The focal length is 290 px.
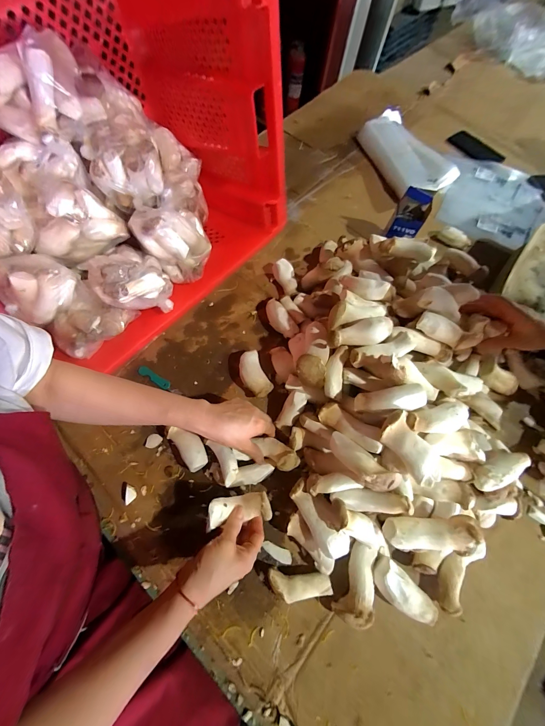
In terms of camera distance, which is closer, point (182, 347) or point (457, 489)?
point (457, 489)

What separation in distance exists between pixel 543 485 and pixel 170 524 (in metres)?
0.641

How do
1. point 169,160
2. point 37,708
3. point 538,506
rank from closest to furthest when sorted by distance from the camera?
point 37,708
point 538,506
point 169,160

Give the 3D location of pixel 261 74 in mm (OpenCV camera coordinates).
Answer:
(-23, -465, 487)

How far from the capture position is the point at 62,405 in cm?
35.5

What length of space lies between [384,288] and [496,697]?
1.959 ft

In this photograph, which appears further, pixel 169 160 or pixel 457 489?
pixel 169 160

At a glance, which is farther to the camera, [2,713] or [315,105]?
[315,105]

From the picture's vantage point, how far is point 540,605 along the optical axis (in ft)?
1.448

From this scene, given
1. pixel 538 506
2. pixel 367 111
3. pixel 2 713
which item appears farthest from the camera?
pixel 367 111

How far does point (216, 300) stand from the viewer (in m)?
0.635

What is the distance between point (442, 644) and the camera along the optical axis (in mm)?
407

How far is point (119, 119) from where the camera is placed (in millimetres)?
506

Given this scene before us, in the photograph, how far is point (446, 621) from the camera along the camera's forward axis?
0.422 m

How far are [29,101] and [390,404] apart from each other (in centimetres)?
71.6

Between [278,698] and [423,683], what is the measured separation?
197mm

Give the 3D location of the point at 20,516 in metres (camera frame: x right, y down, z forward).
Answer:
(-0.209, 0.128, 0.217)

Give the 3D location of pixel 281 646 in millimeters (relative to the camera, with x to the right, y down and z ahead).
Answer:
(10, 401, 387)

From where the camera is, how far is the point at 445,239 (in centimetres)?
76.6

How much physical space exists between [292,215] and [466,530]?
2.445 feet

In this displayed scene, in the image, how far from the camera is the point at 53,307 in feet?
1.508

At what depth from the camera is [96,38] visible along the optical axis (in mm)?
523

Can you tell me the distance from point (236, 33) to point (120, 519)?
79.0 cm
